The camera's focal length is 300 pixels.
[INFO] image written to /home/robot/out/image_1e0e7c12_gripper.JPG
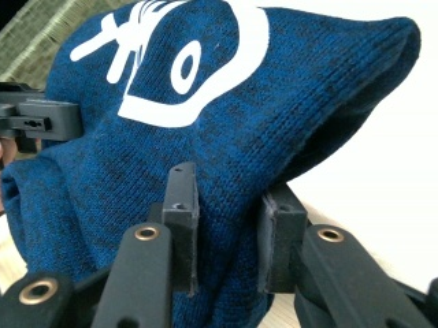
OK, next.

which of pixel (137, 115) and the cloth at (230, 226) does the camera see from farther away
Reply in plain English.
Pixel (137, 115) is the more distant one.
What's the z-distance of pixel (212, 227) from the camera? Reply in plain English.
Approximately 8.4 cm.
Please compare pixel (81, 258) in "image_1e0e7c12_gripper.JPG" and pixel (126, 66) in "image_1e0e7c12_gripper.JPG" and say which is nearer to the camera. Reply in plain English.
Pixel (81, 258) in "image_1e0e7c12_gripper.JPG" is closer.
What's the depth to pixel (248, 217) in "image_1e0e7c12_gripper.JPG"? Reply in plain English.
Depth: 8.8 cm.
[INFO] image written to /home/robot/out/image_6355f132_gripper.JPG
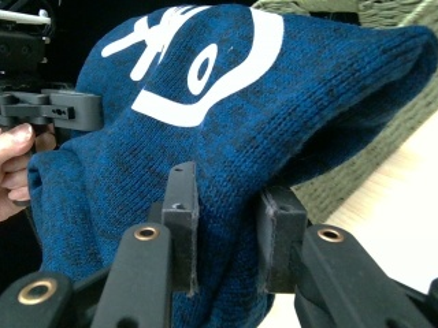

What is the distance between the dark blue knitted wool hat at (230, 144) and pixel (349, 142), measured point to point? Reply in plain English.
Estimated: 4.5 cm.
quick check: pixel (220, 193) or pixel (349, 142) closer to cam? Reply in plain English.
pixel (220, 193)
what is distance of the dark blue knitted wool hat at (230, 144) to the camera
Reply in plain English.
Close to 8.8 cm.
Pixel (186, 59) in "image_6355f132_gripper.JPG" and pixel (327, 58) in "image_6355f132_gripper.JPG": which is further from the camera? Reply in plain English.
Probably pixel (186, 59) in "image_6355f132_gripper.JPG".
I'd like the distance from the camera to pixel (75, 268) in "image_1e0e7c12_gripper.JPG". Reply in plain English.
It's about 12.5 cm away.
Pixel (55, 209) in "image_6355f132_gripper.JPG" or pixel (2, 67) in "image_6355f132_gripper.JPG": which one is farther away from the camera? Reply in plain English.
Pixel (2, 67) in "image_6355f132_gripper.JPG", it's more distant.
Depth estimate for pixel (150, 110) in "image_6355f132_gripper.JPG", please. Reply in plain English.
About 14.9 cm from the camera.
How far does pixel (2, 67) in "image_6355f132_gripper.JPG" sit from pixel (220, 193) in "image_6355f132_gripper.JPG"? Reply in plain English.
About 24.8 cm.
